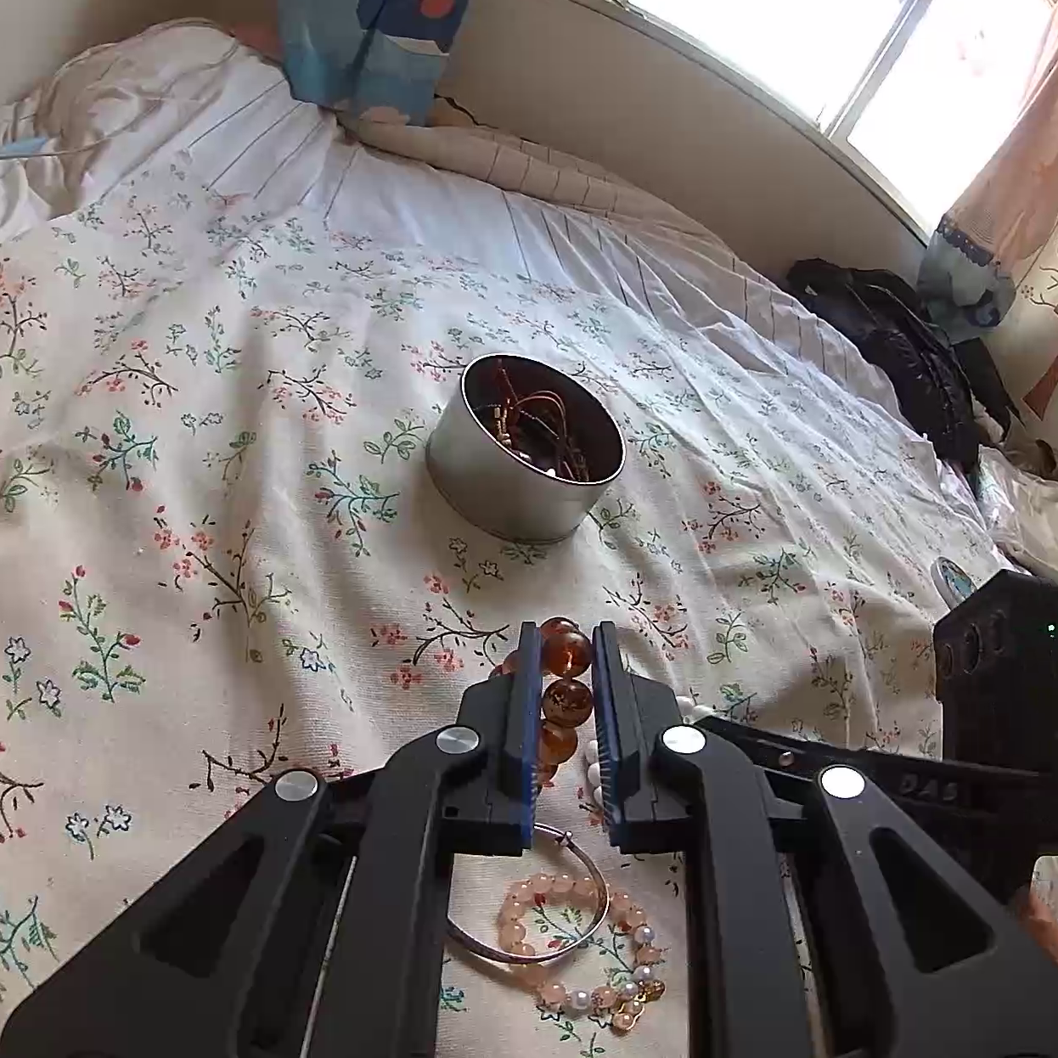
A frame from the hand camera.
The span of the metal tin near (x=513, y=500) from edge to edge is 8.9 cm.
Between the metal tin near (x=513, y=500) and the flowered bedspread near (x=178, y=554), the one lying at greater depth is the metal tin.
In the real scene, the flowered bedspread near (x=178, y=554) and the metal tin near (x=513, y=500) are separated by 15.6 cm, point to point.
